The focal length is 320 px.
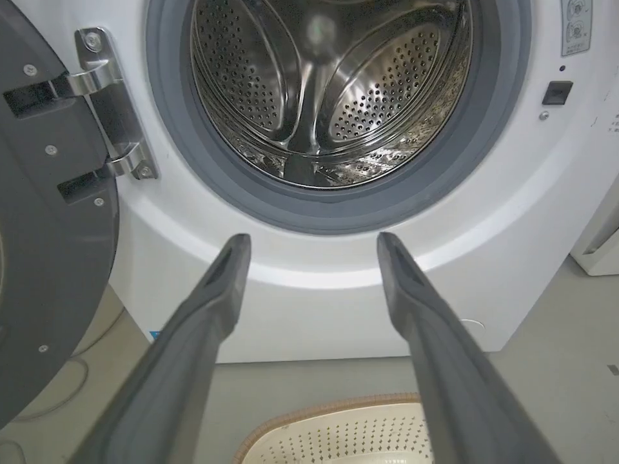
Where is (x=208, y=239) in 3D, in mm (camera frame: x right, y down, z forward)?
(-126, 9, 399)

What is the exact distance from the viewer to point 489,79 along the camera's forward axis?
11.15 inches

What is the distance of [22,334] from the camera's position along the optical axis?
280 millimetres

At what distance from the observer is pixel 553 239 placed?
378mm

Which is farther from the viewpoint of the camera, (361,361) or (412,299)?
(361,361)

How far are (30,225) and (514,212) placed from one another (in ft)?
1.546

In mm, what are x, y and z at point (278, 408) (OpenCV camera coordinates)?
(-52, 298, 539)

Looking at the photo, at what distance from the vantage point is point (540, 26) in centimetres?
24.7

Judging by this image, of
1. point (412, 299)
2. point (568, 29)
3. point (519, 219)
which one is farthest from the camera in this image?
point (519, 219)

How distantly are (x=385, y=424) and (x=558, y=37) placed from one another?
47.6 cm

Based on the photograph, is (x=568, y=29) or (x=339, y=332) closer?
(x=568, y=29)

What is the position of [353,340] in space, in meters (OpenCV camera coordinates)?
(0.071, 0.180, 0.526)

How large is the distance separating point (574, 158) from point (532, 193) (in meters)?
0.052

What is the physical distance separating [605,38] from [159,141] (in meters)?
0.417

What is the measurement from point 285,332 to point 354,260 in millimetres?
173

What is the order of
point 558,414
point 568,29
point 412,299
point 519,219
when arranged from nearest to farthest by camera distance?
point 412,299
point 568,29
point 519,219
point 558,414

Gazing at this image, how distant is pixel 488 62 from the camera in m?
0.279

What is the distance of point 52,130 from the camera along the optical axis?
23.6 cm

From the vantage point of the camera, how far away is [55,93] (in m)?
0.241

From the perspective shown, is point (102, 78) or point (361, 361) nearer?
point (102, 78)

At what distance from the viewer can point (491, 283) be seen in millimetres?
432

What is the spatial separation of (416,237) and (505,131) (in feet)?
0.512

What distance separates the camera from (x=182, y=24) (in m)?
0.250
